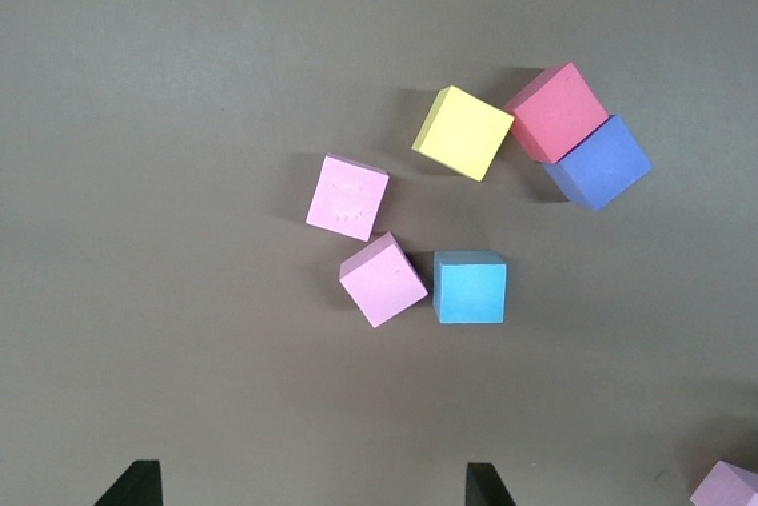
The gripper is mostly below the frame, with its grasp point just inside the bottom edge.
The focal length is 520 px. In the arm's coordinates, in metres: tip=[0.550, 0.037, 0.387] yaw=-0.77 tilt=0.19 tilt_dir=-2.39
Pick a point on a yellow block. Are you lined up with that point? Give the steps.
Yellow block: pixel (465, 130)
Spot straight below the gripper: (338, 253)
Offset right in the picture ≈ 0.114 m
Offset up in the picture ≈ 0.119 m
Picture right, in the arm's axes = (cos(yaw), sin(yaw)) = (cos(-0.77), sin(-0.77)) = (0.718, -0.696)
Picture up, in the arm's axes = (-sin(yaw), cos(yaw)) = (0.696, 0.718)
Move = offset right × picture right + offset up × picture up = 0.114 × (0.718, -0.696) + 0.119 × (0.696, 0.718) = (0.165, 0.006) m
Target = tip + move = (0.550, 0.037) + (0.165, 0.006) = (0.715, 0.043) m
Length of the move = √(0.165² + 0.006²) = 0.165 m
Lined up (within 0.02 m)? 0.165 ≥ 0.02, so no
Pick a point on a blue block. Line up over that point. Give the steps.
Blue block: pixel (610, 160)
Spot straight below the gripper: (338, 253)
Offset right in the picture ≈ 0.245 m
Offset up in the picture ≈ 0.090 m
Picture right, in the arm's axes = (cos(yaw), sin(yaw)) = (cos(-0.77), sin(-0.77)) = (0.718, -0.696)
Picture up, in the arm's axes = (-sin(yaw), cos(yaw)) = (0.696, 0.718)
Move = offset right × picture right + offset up × picture up = 0.245 × (0.718, -0.696) + 0.090 × (0.696, 0.718) = (0.239, -0.106) m
Target = tip + move = (0.550, 0.037) + (0.239, -0.106) = (0.789, -0.069) m
Length of the move = √(0.239² + (-0.106)²) = 0.261 m
Already lined up (within 0.02 m)? 0.261 ≥ 0.02, so no
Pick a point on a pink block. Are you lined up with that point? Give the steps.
Pink block: pixel (378, 277)
Spot straight below the gripper: (338, 253)
Offset right in the picture ≈ 0.038 m
Offset up in the picture ≈ -0.012 m
Picture right, in the arm's axes = (cos(yaw), sin(yaw)) = (cos(-0.77), sin(-0.77)) = (0.718, -0.696)
Picture up, in the arm's axes = (-sin(yaw), cos(yaw)) = (0.696, 0.718)
Move = offset right × picture right + offset up × picture up = 0.038 × (0.718, -0.696) + (-0.012) × (0.696, 0.718) = (0.019, -0.035) m
Target = tip + move = (0.550, 0.037) + (0.019, -0.035) = (0.569, 0.002) m
Length of the move = √(0.019² + (-0.035)²) = 0.040 m
Lined up (within 0.02 m)? 0.040 ≥ 0.02, so no
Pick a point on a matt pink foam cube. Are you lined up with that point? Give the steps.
Matt pink foam cube: pixel (348, 191)
Spot straight below the gripper: (338, 253)
Offset right in the picture ≈ 0.012 m
Offset up in the picture ≈ 0.068 m
Picture right, in the arm's axes = (cos(yaw), sin(yaw)) = (cos(-0.77), sin(-0.77)) = (0.718, -0.696)
Picture up, in the arm's axes = (-sin(yaw), cos(yaw)) = (0.696, 0.718)
Move = offset right × picture right + offset up × picture up = 0.012 × (0.718, -0.696) + 0.068 × (0.696, 0.718) = (0.056, 0.040) m
Target = tip + move = (0.550, 0.037) + (0.056, 0.040) = (0.606, 0.077) m
Length of the move = √(0.056² + 0.040²) = 0.069 m
Lined up (within 0.02 m)? 0.069 ≥ 0.02, so no
